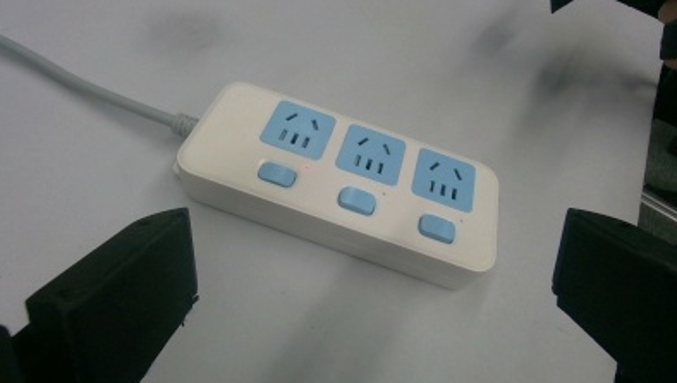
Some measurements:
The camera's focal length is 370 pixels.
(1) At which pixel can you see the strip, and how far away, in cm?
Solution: column 346, row 184, 19.1 cm
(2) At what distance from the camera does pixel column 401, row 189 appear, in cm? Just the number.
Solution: 19.4
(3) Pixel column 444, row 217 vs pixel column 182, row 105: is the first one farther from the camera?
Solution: No
